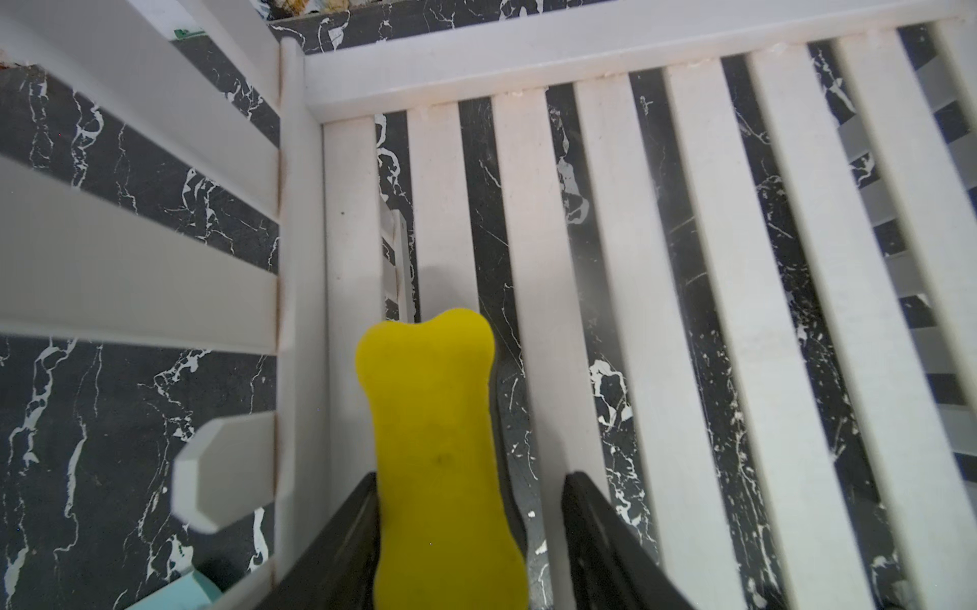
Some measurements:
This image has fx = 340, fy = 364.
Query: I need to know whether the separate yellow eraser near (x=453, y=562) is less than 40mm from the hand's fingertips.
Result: Yes
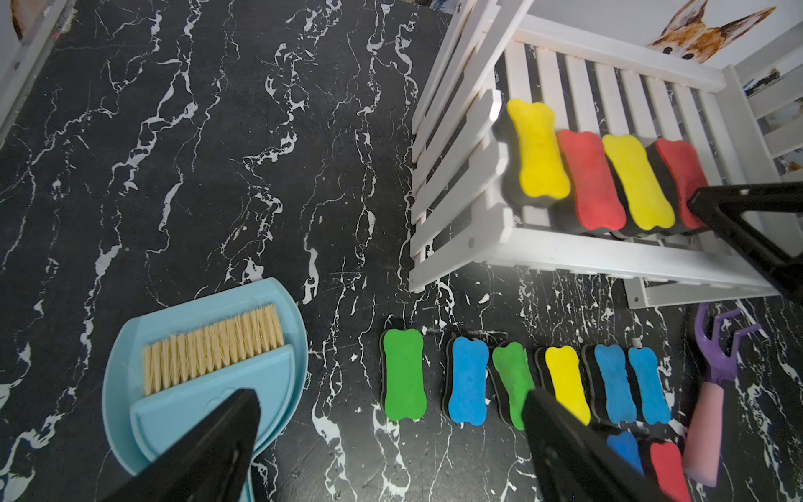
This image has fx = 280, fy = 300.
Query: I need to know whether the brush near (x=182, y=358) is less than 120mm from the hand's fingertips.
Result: No
